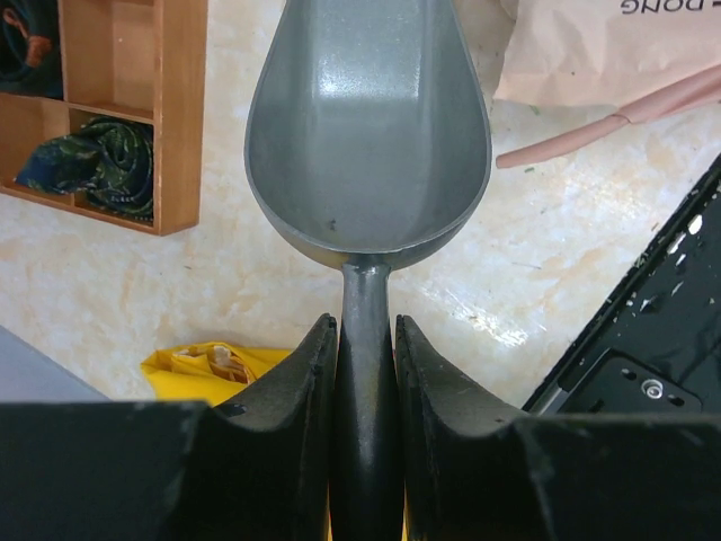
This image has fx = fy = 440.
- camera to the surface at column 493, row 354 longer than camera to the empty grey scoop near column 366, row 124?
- Yes
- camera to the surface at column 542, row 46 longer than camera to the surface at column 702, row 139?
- No
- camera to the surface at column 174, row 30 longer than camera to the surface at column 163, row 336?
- No
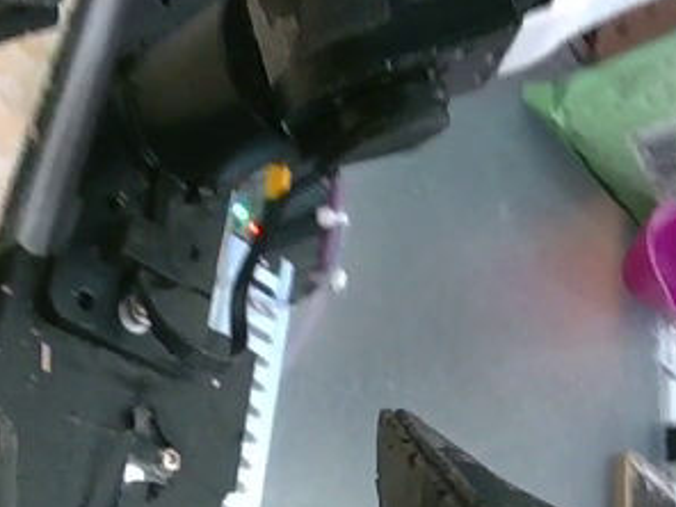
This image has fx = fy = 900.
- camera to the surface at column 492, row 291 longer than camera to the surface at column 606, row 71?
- No
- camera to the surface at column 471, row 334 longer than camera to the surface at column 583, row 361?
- No
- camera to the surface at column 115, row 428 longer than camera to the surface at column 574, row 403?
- No
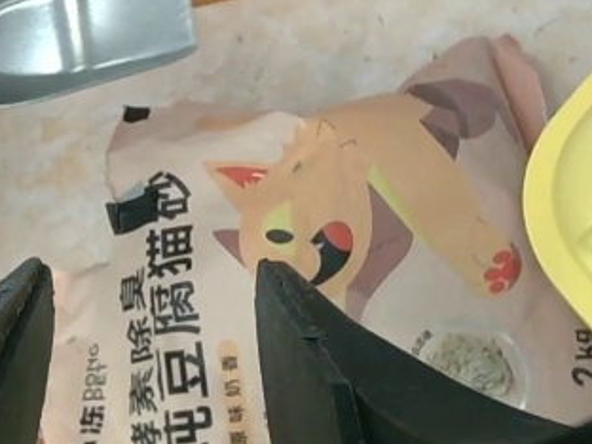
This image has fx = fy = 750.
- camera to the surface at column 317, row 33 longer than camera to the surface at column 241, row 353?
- Yes
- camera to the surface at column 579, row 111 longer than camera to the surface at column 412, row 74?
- No
